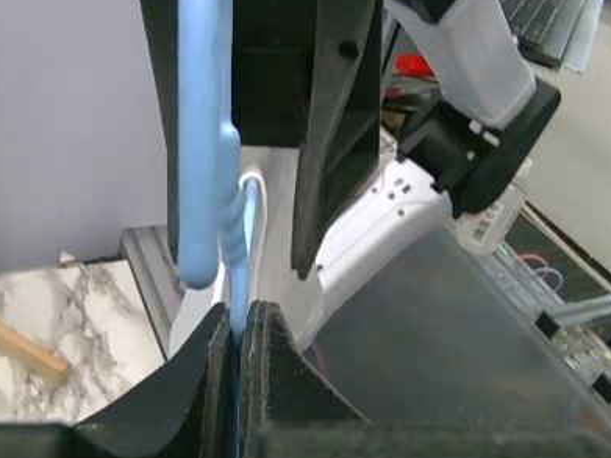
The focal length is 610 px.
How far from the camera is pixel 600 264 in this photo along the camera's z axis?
2533 millimetres

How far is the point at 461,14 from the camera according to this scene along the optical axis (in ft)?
1.25

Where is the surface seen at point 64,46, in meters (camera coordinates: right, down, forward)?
(-0.243, -0.184, 0.607)

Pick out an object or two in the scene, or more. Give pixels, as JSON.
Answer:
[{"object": "blue wire", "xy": [205, 138]}]

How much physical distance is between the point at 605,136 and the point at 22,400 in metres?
2.41

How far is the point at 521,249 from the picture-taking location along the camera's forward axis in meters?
2.48

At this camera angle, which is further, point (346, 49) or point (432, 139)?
point (432, 139)

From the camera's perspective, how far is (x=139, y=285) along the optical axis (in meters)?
0.73

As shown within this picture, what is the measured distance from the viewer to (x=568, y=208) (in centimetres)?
261.2

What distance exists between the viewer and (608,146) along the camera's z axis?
242.7 centimetres

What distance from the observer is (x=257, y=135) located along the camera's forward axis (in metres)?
0.28

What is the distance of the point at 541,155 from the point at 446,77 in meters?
2.40

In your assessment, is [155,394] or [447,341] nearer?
[155,394]

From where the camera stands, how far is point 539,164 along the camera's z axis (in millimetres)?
2689

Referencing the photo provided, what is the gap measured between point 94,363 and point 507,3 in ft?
1.98

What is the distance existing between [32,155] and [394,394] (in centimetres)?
48.7

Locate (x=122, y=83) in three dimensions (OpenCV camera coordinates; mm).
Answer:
(-200, -159, 662)

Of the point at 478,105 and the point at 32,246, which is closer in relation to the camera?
the point at 478,105
